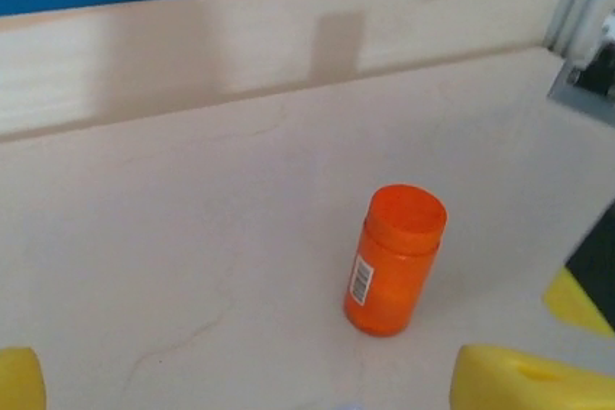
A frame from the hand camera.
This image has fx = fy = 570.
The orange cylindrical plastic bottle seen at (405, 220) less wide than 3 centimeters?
nope
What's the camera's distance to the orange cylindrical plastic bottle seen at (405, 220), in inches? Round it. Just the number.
15
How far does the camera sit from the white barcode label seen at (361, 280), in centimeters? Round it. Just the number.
41
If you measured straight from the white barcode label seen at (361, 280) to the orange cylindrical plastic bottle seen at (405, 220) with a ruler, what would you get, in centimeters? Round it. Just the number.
6
